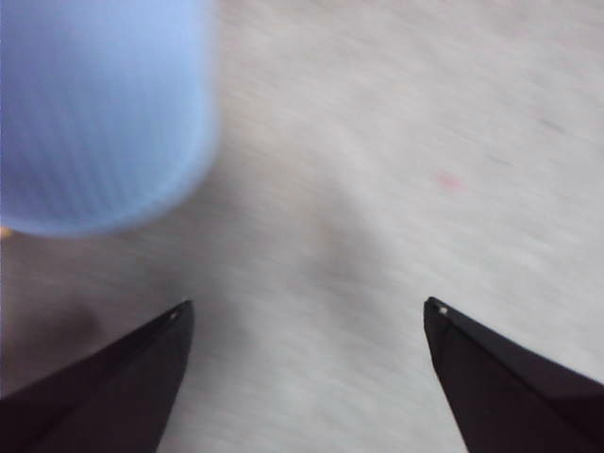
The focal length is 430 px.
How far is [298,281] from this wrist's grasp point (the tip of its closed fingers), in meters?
0.049

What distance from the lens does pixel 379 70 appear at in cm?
23.2

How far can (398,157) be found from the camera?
0.217m

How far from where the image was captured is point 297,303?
17.9cm

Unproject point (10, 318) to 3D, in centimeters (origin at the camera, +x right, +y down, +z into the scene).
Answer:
(-10.2, 3.1, 14.8)

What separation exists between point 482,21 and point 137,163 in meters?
0.237

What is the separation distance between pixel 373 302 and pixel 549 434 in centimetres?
11.4

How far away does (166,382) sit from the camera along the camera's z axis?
111mm

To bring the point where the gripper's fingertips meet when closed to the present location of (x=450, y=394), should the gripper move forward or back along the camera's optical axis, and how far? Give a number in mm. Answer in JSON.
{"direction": "back", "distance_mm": 18}

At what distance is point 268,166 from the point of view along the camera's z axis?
0.195 meters

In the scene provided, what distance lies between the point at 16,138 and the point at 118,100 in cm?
2.9

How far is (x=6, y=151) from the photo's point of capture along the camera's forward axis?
0.106 m

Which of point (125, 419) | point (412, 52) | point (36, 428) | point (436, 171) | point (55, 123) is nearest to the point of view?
point (36, 428)

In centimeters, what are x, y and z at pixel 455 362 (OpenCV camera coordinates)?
(3.8, 3.5, 11.1)

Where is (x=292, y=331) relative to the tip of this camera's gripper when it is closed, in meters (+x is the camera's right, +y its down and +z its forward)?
(-0.007, 0.016, 0.042)

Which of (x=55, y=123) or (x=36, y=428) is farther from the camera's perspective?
(x=55, y=123)

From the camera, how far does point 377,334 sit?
0.185m

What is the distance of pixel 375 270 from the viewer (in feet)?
0.637

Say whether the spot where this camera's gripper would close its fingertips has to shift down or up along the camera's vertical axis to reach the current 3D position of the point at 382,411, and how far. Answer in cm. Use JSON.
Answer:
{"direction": "down", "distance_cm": 4.8}

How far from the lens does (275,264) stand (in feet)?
0.594

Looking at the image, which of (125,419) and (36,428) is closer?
(36,428)

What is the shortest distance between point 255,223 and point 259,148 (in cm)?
3.6

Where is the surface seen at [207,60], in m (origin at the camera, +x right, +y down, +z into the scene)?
(-0.048, -0.078, 0.202)

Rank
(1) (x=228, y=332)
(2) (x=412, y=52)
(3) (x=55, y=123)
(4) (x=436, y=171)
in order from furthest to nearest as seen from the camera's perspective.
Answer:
(2) (x=412, y=52), (4) (x=436, y=171), (1) (x=228, y=332), (3) (x=55, y=123)

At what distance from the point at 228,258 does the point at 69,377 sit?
9.3 centimetres

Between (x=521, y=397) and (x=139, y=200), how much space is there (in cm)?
11.8

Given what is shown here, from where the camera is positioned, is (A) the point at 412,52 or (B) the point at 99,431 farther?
(A) the point at 412,52
